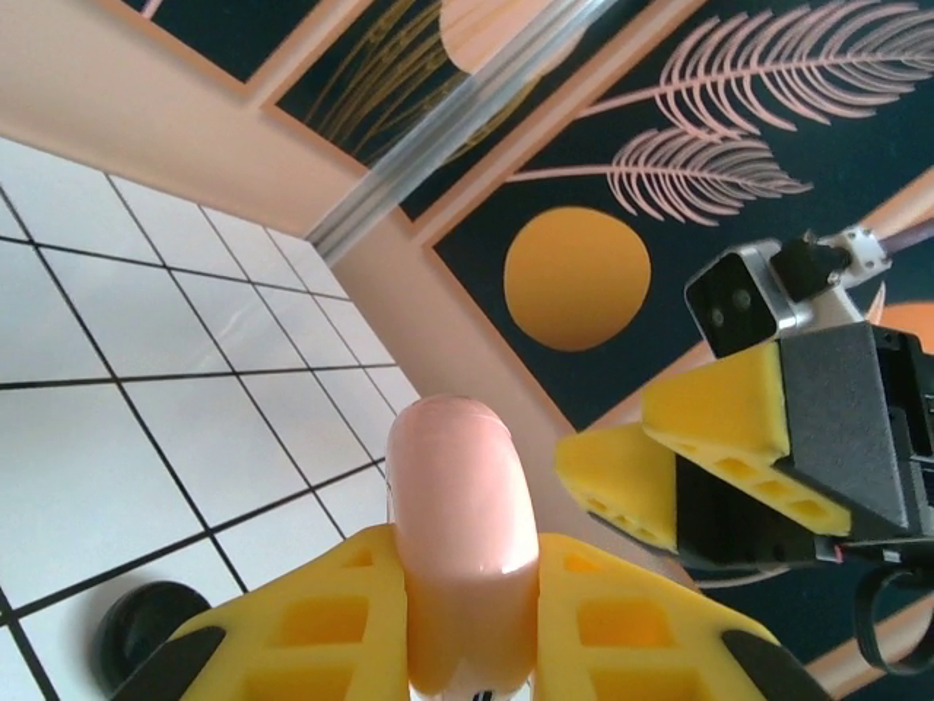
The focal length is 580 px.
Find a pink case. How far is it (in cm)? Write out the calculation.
Location: (456, 527)
Endpoints: (398, 554), (537, 538)
Span in the image = √((537 − 398)² + (554 − 538)²) = 140 px
Actual span ≈ 1.9 cm
Distance from the camera = focal length × actual span / span in the image = 580 × 1.9 / 140 = 7.9 cm
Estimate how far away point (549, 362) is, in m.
0.72
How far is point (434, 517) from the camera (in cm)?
7.7
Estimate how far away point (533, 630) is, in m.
0.08
